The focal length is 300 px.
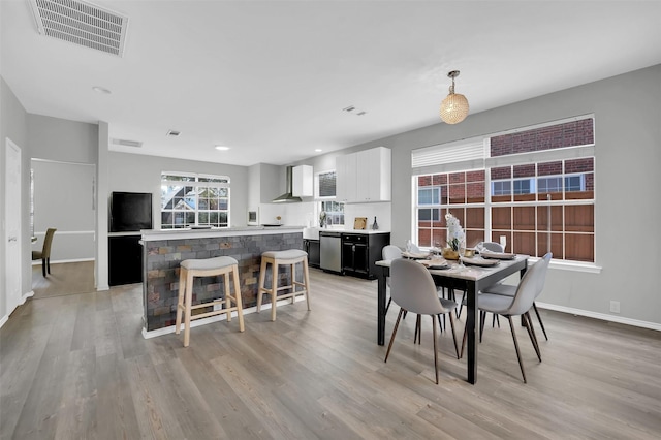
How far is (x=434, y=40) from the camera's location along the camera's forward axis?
2557mm

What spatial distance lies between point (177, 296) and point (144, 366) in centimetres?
87

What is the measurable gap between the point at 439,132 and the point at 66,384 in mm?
5229

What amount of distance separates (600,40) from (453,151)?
2212 millimetres

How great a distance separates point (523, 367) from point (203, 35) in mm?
3650

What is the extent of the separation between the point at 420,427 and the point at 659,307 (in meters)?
3.14

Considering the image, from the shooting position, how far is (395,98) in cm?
383

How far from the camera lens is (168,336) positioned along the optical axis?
2973mm

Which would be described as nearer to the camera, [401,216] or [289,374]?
[289,374]

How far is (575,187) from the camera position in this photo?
363cm

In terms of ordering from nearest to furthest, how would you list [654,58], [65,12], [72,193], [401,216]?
[65,12] → [654,58] → [401,216] → [72,193]

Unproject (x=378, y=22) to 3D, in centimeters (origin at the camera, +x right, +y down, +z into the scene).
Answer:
(38, -155, 232)

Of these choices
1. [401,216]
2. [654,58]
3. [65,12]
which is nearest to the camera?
[65,12]

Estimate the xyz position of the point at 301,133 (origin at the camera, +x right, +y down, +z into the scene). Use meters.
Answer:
(-0.54, -1.58, 5.43)

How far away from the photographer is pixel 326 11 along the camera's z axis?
2.19 metres

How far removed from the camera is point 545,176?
3.86 meters

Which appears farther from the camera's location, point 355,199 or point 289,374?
point 355,199

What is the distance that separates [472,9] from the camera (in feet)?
7.14

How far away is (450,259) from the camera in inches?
109

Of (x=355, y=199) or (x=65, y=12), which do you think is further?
(x=355, y=199)

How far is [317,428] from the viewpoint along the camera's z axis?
168 cm

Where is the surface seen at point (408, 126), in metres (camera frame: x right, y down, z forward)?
(1.31, -1.58, 5.00)

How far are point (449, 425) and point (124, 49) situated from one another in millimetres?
3813
